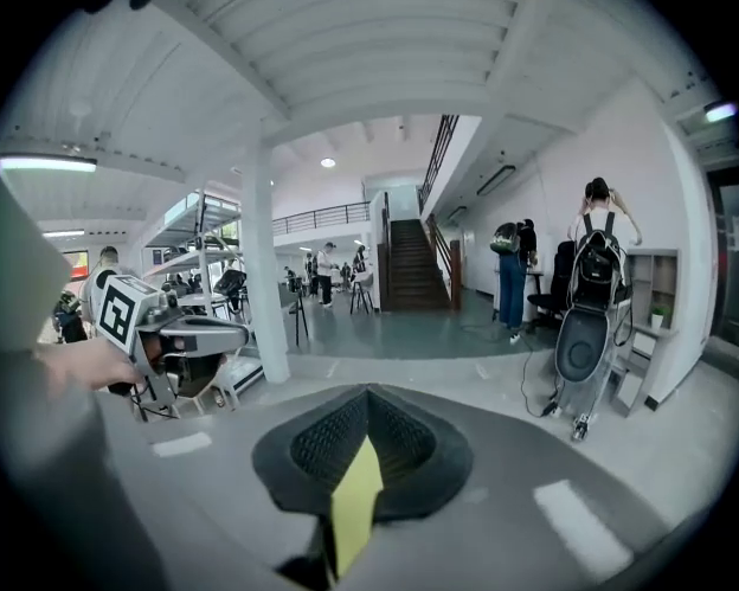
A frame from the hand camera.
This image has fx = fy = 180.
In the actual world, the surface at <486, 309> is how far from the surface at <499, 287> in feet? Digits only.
1.6
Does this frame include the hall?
yes
